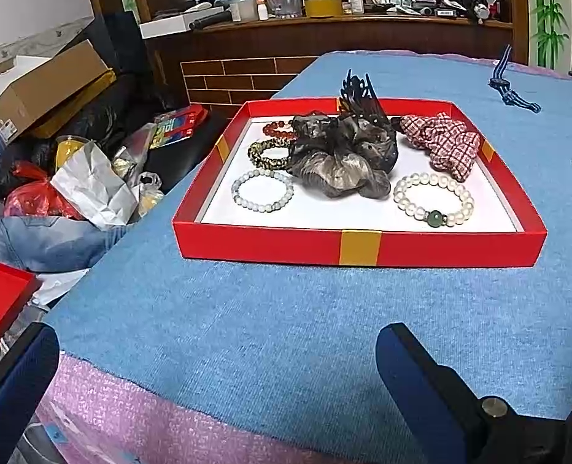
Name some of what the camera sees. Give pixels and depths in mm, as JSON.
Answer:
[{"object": "green bead", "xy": [436, 220], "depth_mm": 268}]

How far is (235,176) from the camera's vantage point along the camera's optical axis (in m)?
0.347

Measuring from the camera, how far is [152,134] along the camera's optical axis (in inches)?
43.59

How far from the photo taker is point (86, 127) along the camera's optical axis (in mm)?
899

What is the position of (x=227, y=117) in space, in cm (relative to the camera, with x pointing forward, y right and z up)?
(125.6, -19.6, 39.8)

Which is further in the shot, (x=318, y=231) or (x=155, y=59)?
(x=155, y=59)

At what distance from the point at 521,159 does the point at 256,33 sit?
0.904 metres

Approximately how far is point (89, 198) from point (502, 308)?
846 mm

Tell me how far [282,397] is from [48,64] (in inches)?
41.32

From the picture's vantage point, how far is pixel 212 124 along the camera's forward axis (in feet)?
3.740

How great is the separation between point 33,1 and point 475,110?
1.646m

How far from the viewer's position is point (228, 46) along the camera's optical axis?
3.552 ft

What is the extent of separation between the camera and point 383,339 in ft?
0.370

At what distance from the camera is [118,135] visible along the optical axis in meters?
0.986

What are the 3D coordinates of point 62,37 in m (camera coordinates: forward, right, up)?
(1.287, -0.952, 0.871)

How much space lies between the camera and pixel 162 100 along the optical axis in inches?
48.29

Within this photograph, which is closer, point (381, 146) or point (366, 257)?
point (366, 257)
